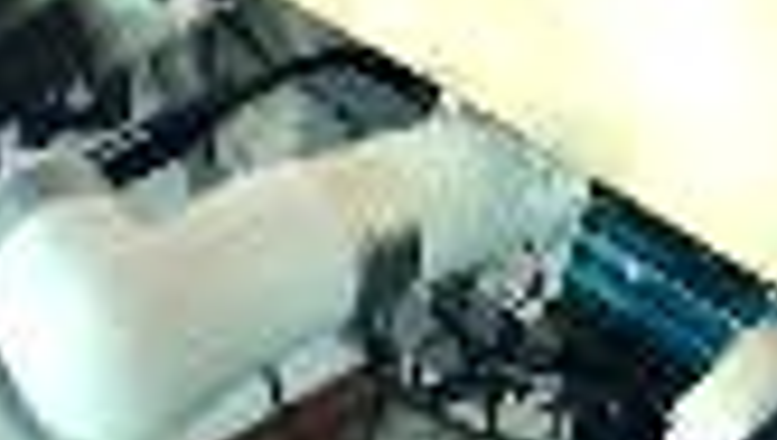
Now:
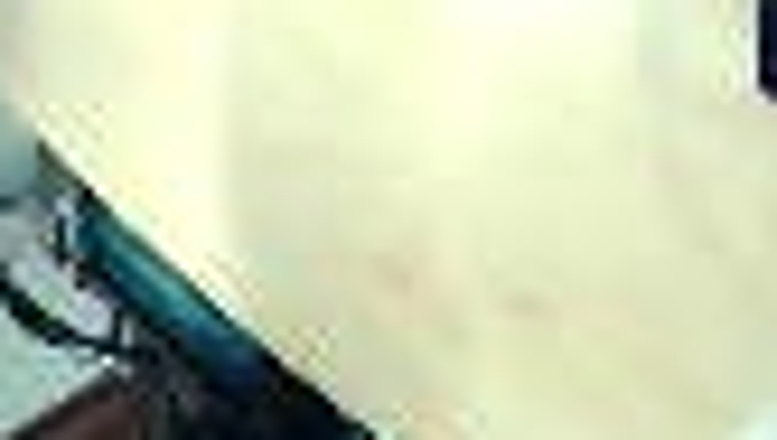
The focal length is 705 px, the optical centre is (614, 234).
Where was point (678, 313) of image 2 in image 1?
out of view
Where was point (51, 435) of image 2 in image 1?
out of view
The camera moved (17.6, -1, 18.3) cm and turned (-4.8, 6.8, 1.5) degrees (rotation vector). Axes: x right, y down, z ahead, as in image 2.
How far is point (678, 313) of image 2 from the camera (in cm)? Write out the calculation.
In image 1: out of view, so can't triangulate
Depth ≈ 10.5 cm
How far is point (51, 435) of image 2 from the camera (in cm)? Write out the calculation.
In image 1: out of view, so can't triangulate
Depth ≈ 120.9 cm
